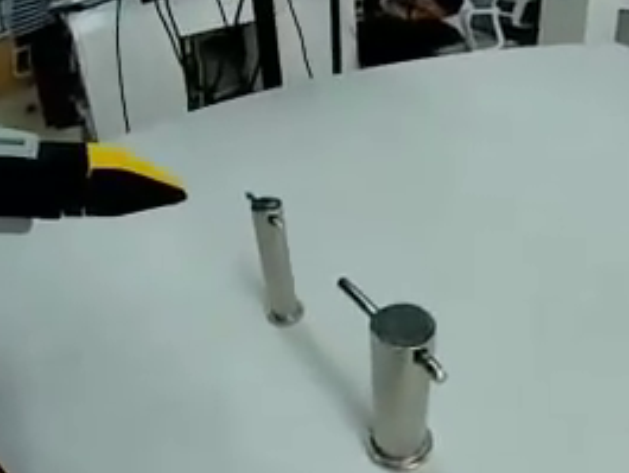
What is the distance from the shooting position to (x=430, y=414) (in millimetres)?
188

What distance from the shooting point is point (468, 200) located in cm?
32.7

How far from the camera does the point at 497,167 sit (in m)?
0.367

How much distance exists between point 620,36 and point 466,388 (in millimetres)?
3794

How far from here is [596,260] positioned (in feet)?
0.862

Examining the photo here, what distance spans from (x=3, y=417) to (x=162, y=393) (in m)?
0.088

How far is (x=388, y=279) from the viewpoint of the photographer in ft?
0.866

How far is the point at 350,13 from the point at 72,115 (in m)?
2.062

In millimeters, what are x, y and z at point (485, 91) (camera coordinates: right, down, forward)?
(188, -168, 530)

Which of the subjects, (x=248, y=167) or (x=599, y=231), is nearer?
(x=599, y=231)

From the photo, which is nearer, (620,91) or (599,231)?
(599,231)

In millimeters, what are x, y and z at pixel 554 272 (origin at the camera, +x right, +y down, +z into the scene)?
(133, 17, 257)

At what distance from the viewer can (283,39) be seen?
6.639ft

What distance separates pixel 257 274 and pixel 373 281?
0.211 feet

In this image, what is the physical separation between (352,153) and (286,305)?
199 mm

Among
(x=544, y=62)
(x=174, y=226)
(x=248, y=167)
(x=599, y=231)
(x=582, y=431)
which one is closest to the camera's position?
(x=582, y=431)

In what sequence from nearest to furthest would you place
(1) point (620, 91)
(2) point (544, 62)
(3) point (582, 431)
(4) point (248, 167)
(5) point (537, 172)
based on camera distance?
(3) point (582, 431) < (5) point (537, 172) < (4) point (248, 167) < (1) point (620, 91) < (2) point (544, 62)

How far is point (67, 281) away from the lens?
0.291 metres

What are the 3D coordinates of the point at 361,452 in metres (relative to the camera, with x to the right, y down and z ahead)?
(0.017, 0.081, 0.177)

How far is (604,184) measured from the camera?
34.2 centimetres

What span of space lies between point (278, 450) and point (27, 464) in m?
0.116

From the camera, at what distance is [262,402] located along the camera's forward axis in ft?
0.663

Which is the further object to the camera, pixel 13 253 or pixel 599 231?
pixel 13 253
